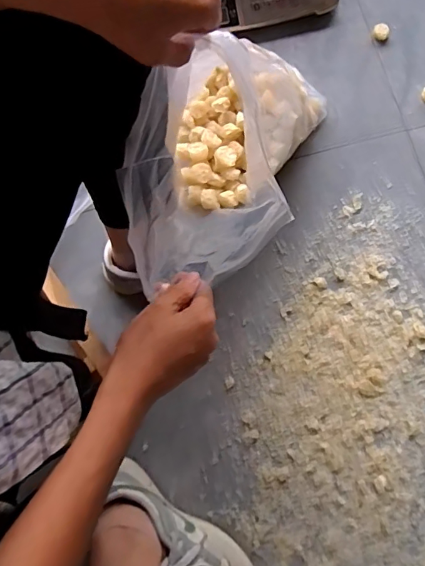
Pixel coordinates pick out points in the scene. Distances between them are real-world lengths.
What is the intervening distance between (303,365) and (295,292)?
99 mm

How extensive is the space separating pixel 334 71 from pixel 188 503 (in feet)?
2.166

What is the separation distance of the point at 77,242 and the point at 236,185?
249 millimetres

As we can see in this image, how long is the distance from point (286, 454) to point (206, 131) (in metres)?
0.445

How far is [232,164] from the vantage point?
602 millimetres

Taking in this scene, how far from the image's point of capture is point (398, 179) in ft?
2.268

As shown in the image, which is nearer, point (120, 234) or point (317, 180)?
point (120, 234)

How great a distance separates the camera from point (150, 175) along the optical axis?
41.3 centimetres

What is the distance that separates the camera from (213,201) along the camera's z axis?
0.596 m

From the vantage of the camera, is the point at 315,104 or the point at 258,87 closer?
the point at 258,87

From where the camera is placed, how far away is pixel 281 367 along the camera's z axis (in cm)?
69.3

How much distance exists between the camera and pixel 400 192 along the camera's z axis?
690mm

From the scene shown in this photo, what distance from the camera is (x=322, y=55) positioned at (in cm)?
70.7

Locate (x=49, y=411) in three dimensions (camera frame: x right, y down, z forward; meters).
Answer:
(-0.118, 0.087, 0.390)

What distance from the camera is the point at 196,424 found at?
70.2cm

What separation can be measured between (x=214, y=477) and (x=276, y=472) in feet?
0.268

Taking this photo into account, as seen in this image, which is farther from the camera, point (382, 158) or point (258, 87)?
point (382, 158)

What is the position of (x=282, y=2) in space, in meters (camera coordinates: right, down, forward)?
(0.113, -0.452, 0.670)

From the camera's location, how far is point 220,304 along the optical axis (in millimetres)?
697

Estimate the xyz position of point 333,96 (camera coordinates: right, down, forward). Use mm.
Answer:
(199, -305, 705)

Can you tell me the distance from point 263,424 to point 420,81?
1.872 feet
